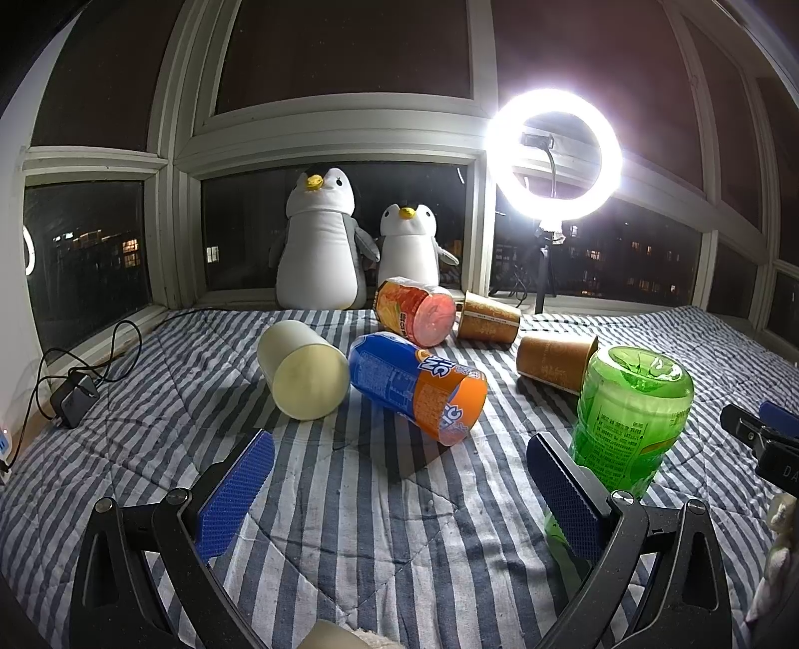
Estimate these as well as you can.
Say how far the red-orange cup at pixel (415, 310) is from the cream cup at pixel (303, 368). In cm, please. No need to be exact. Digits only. 18
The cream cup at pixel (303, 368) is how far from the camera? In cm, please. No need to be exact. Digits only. 25
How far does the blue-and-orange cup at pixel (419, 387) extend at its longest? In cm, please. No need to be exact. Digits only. 13
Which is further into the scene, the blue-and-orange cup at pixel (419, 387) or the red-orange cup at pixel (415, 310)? red-orange cup
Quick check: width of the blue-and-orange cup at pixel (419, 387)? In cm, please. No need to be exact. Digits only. 6
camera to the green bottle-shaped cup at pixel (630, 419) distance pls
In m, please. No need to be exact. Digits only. 0.11
